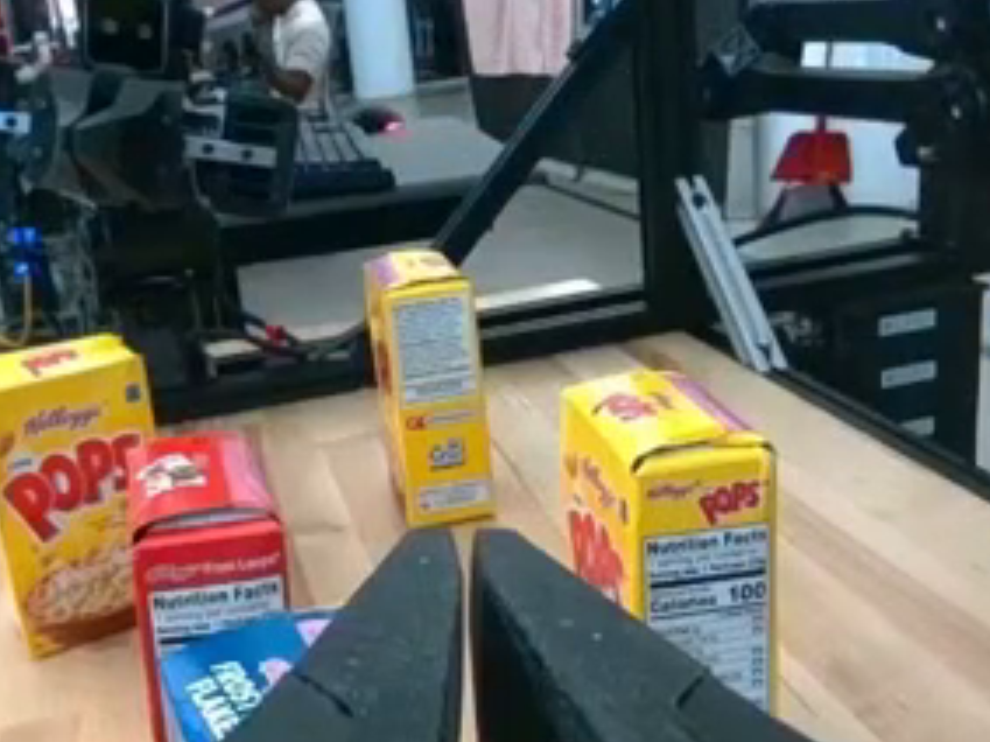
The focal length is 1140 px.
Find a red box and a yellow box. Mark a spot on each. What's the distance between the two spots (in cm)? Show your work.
Red box: at (204, 512), depth ≈ 32.2 cm
Yellow box: at (414, 285), depth ≈ 53.7 cm
Offset across the image ≈ 10.8 cm
Depth offset = 53.7 − 32.2 = 21.5 cm
Distance = √(offset across the image² + depth offset²) = √(10.8² + 21.5²) = 24.1 cm
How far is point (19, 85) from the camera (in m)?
0.56
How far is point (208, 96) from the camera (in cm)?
56.6
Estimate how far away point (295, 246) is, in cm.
115.5
